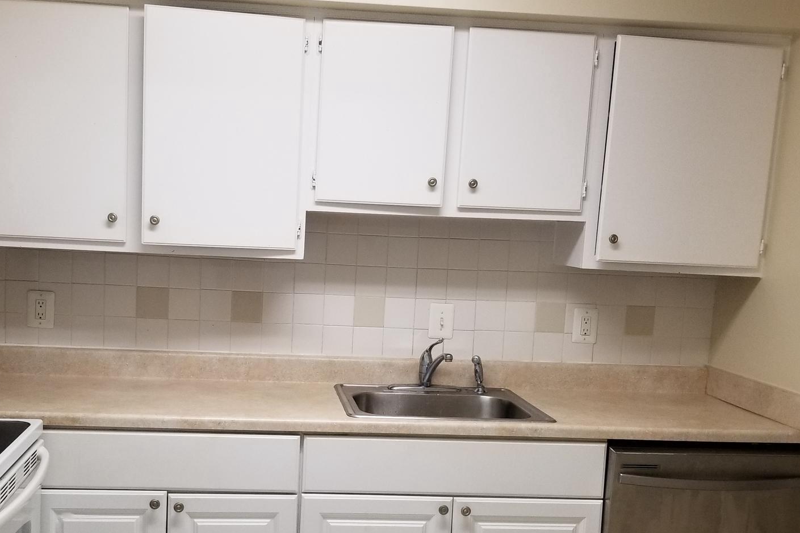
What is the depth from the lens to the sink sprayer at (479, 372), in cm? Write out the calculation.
Opposite edges: (476, 355), (481, 394)
Physical size parallel to the image plane ≈ 13.6 cm
Size in pixels = √((481 − 476)² + (394 − 355)²) = 39 px
Focal length ≈ 870 px
Depth = focal length × physical size / size in pixels = 870 × 13.6 / 39 = 303.4 cm
